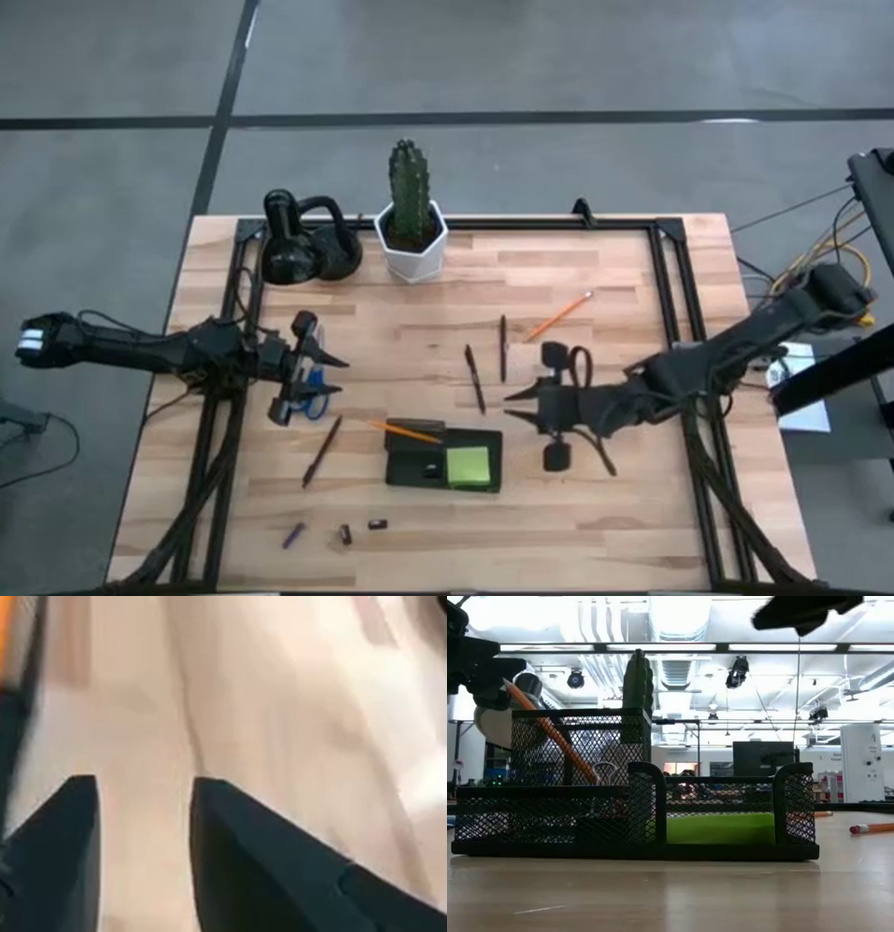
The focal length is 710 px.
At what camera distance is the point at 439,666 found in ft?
1.688

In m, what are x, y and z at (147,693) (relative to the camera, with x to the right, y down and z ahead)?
(-0.044, -0.040, 0.399)

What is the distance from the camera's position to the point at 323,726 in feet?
1.436

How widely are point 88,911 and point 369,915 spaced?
0.033 m

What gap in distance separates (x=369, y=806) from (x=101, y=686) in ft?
0.527

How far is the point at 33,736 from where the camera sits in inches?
13.87

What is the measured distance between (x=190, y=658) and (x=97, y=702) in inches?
2.92

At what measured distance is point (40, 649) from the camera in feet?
1.268

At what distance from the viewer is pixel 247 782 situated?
0.389 metres

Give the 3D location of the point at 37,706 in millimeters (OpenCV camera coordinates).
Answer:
(-98, -30, 364)

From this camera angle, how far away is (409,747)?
0.453 metres

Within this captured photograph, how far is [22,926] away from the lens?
0.203 ft

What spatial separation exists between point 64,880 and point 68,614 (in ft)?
1.192

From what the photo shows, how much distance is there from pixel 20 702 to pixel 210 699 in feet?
0.369

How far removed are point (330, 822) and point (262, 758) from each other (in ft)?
0.158

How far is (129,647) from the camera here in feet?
1.365

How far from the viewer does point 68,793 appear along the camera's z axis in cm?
9.7

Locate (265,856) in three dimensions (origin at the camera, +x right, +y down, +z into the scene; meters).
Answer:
(0.004, 0.010, 0.081)
